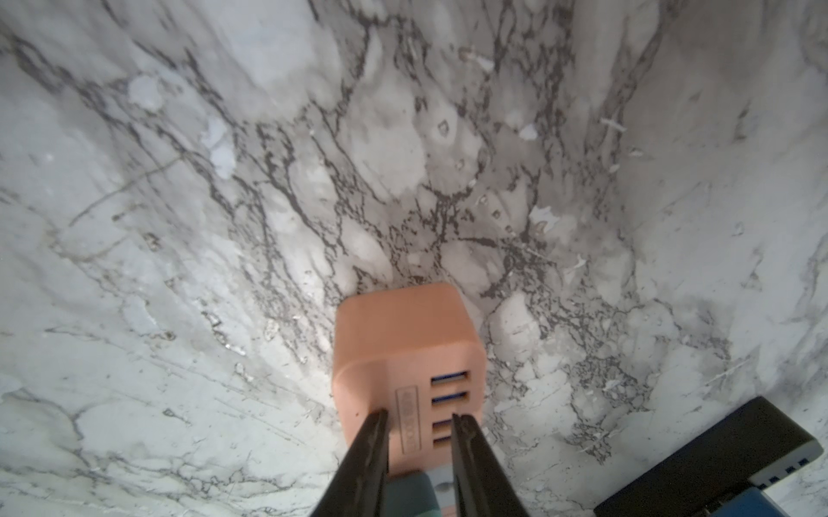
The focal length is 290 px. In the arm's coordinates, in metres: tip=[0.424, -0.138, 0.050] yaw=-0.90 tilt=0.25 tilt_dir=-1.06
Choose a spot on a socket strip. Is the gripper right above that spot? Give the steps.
Socket strip: at (403, 331)
Going straight down, the gripper lands at: (415, 417)
Error right in the image: about -0.002 m
Error up in the image: about 0.028 m
Image right, in the arm's axes = (cos(yaw), sin(yaw)) = (cos(-0.90), sin(-0.90)) = (0.622, -0.783)
Image up, in the arm's axes = (-sin(yaw), cos(yaw)) = (0.783, 0.622)
Move = error right * image right + error up * image up = -0.002 * (0.622, -0.783) + 0.028 * (0.783, 0.622) = (0.021, 0.019) m
Target = tip + move = (0.424, -0.138) + (0.021, 0.019) = (0.445, -0.119) m
Length of the move = sqrt(0.021^2 + 0.019^2) = 0.028 m
Lined up (within 0.02 m)? 0.028 >= 0.02, so no
